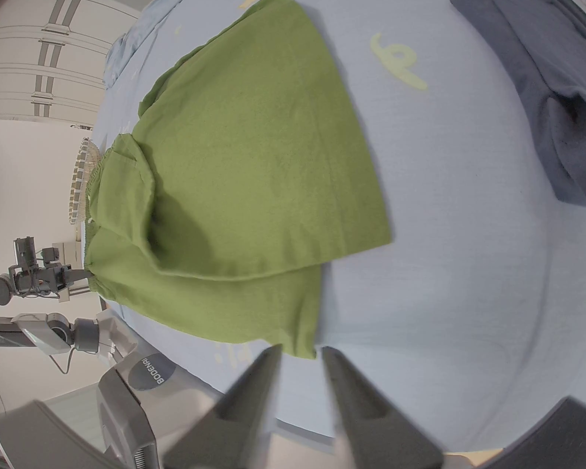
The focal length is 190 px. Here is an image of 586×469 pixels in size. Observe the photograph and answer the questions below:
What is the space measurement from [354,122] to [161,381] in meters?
0.33

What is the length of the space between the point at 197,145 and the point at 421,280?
18.1 centimetres

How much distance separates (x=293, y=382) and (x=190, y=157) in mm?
191

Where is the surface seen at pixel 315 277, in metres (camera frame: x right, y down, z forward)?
(0.012, 0.022, 0.099)

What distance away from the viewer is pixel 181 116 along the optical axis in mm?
158

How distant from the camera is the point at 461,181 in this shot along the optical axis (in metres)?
0.07

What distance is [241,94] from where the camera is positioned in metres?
0.12

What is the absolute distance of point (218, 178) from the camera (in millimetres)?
132

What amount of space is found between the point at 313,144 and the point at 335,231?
48 mm

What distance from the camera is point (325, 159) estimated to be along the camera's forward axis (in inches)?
3.78

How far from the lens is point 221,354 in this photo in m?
0.14

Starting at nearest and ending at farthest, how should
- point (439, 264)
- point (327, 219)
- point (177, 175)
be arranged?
point (439, 264)
point (327, 219)
point (177, 175)

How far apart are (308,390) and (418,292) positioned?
9.1 cm

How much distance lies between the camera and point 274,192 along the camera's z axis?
0.363 ft

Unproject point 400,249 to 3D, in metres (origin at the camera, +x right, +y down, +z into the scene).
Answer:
(0.048, 0.006, 0.079)

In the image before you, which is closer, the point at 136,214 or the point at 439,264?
the point at 439,264

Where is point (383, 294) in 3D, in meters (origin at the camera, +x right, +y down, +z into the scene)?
(0.043, 0.028, 0.082)

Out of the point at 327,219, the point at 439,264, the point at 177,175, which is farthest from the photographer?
the point at 177,175

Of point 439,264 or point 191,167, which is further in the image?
point 191,167

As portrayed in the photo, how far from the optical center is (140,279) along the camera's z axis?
163 mm

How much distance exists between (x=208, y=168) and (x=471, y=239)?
6.56 inches

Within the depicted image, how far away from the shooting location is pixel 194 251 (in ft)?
0.45

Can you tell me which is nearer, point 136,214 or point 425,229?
point 425,229
